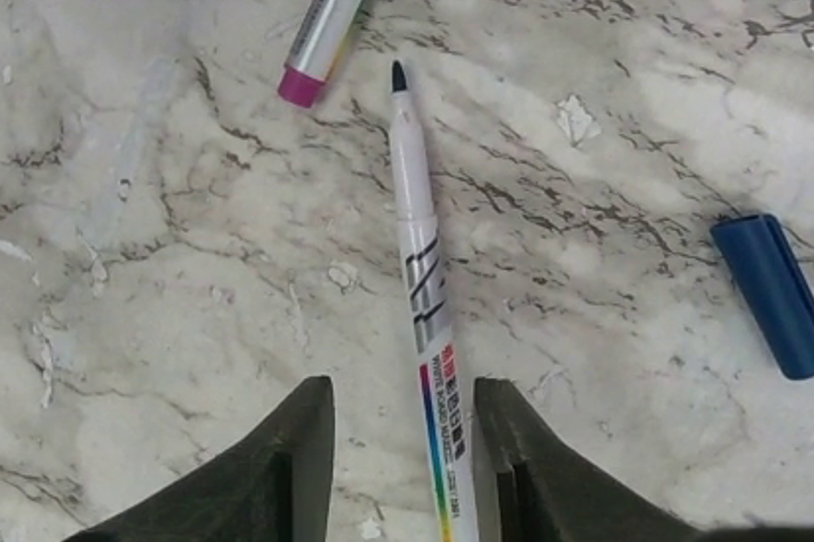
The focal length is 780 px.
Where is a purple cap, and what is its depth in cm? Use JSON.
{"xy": [298, 89], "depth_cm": 17.7}
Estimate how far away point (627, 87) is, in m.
0.18
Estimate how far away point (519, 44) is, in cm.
17.7
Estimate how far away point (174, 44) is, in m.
0.19
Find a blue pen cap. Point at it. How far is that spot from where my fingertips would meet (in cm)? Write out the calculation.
Where the fingertips would meet: pixel (403, 390), depth ≈ 14.9 cm
Blue pen cap: pixel (753, 243), depth ≈ 17.2 cm
Forward = object depth - fingertip depth = 17.2 - 14.9 = 2.3 cm
Right of the fingertips ≈ 7.7 cm
Down from the fingertips ≈ -3.0 cm
Distance = sqrt(forward^2 + right^2 + down^2) = sqrt(2.3^2 + 7.7^2 + (-3.0)^2) = 8.6 cm
